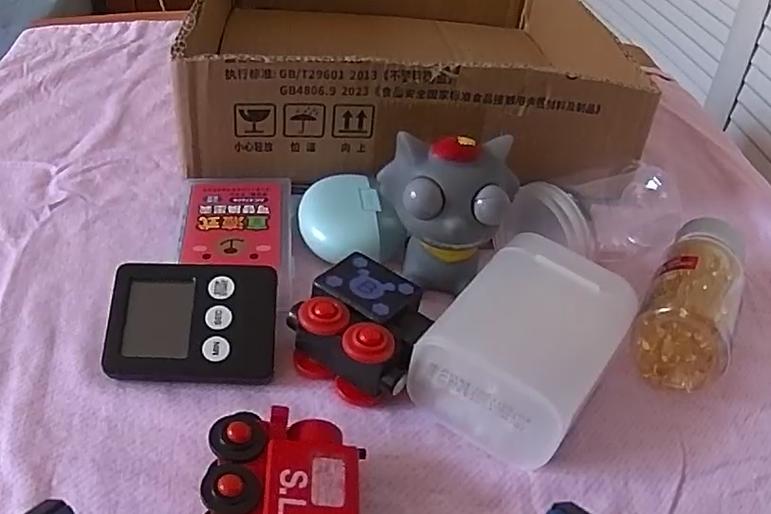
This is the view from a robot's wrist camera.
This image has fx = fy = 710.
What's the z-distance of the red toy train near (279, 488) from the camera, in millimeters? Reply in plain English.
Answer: The range from the camera to the red toy train near (279, 488) is 213 millimeters.
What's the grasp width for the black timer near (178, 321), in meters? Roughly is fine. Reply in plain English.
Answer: For the black timer near (178, 321), the width is 0.07 meters.
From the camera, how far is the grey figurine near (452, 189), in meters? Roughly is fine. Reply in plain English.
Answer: The grey figurine near (452, 189) appears at a camera distance of 0.28 meters.
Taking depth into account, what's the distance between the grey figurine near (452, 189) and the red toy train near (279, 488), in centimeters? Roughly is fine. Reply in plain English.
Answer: A string stretched from the grey figurine near (452, 189) to the red toy train near (279, 488) would measure 14 centimeters.
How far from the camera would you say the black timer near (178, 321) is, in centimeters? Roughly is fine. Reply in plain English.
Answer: The distance from the camera to the black timer near (178, 321) is 28 centimeters.
